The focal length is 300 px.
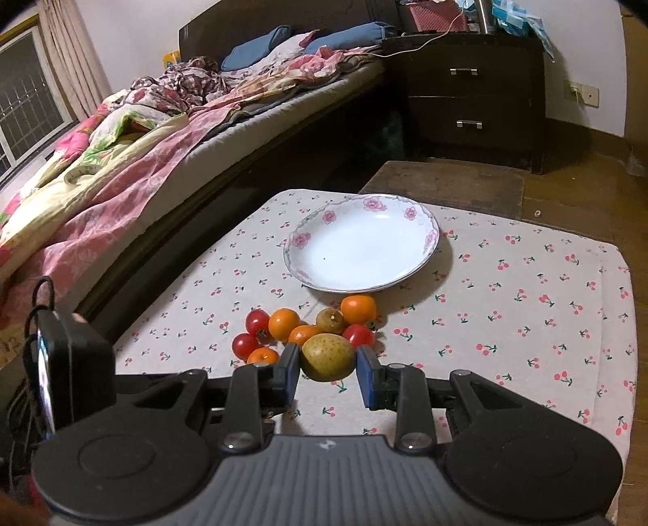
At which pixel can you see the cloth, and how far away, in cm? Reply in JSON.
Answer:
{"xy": [527, 304], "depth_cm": 25.3}

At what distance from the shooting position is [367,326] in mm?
294

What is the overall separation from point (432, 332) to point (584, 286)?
187mm

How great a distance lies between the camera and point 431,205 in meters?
0.405

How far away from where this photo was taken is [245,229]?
1.595 ft

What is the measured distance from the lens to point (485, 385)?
0.079 metres

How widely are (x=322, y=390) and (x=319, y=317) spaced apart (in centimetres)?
7.1

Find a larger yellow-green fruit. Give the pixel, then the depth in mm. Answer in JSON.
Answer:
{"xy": [328, 357], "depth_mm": 134}

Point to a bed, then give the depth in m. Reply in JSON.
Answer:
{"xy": [162, 142], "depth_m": 0.433}

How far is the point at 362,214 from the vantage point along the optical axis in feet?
1.343

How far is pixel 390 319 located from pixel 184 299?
0.933ft

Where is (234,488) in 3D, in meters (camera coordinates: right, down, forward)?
(-0.016, 0.036, 0.042)

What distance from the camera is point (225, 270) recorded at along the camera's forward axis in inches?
16.46

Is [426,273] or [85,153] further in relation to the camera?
[85,153]

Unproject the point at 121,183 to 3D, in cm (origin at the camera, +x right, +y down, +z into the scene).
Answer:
(-32.0, -15.3, 37.3)

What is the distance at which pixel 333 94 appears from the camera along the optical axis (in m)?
0.678

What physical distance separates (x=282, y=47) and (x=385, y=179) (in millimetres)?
1071

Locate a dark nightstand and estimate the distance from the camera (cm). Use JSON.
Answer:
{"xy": [466, 97], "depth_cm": 79.6}

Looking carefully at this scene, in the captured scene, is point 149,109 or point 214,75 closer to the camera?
point 149,109

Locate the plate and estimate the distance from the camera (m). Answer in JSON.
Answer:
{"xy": [300, 243], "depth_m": 0.384}

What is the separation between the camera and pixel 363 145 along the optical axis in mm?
861

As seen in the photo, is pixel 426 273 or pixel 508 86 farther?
pixel 508 86
